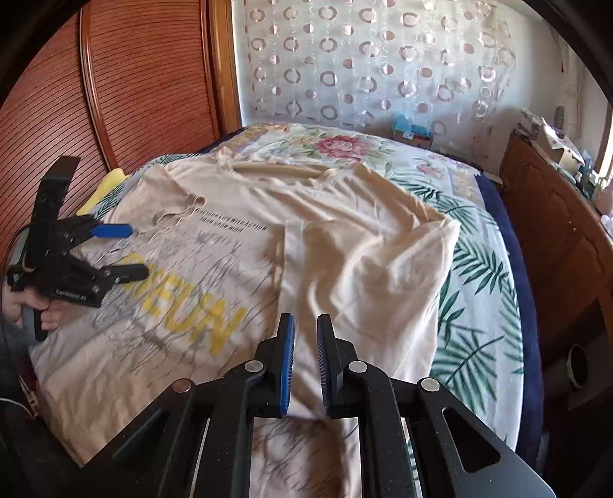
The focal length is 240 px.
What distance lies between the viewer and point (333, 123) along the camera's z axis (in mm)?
1713

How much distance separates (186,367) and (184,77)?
4.006 feet

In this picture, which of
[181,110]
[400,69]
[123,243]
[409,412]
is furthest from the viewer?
[400,69]

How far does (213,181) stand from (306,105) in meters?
1.81

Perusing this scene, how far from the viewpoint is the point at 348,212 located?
245mm

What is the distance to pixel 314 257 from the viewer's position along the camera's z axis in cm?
20.0

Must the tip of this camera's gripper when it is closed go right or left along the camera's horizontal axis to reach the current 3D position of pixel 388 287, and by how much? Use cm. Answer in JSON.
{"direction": "right", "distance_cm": 5.9}

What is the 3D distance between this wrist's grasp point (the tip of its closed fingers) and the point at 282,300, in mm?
55

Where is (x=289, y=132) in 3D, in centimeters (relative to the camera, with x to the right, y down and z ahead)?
(-8.5, -68.2, 111.9)

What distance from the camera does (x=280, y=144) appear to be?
99.8cm

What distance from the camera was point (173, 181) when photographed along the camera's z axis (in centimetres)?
30.1

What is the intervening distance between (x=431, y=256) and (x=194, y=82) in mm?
1272

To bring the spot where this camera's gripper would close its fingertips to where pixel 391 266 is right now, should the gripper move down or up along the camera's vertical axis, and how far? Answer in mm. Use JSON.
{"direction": "up", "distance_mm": 34}

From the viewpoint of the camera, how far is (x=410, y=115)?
1.44 m

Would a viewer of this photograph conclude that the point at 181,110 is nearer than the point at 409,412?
No

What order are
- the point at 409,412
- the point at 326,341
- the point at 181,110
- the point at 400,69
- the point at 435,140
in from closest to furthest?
1. the point at 409,412
2. the point at 326,341
3. the point at 181,110
4. the point at 400,69
5. the point at 435,140

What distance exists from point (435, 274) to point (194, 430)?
0.18 meters

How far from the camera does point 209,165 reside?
12.84 inches

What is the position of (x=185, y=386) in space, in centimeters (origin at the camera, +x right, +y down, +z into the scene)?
(-4.0, 4.1, 6.5)

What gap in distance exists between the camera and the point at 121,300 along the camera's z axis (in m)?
0.18

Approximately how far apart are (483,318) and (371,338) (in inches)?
4.52

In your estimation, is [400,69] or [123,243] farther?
[400,69]

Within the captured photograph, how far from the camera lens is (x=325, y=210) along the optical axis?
0.822ft

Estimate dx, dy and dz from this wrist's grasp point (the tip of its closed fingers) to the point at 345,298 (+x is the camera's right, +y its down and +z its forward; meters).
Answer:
(0.027, -0.011, 0.038)

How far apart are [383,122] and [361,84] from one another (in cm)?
34.2

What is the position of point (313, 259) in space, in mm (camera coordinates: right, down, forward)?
(6, -3, 199)

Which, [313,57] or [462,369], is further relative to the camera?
[313,57]
